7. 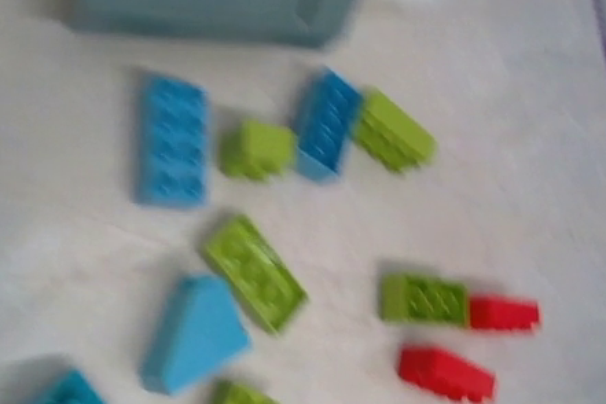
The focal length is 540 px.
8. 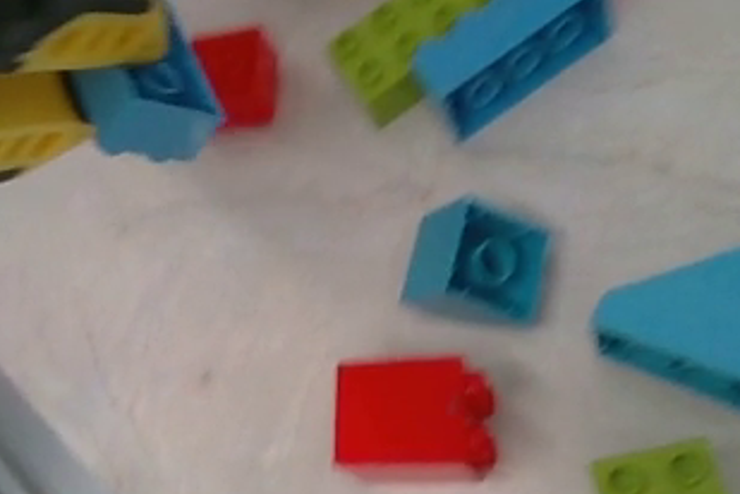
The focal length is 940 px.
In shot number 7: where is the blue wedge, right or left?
left
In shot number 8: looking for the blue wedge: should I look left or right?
right
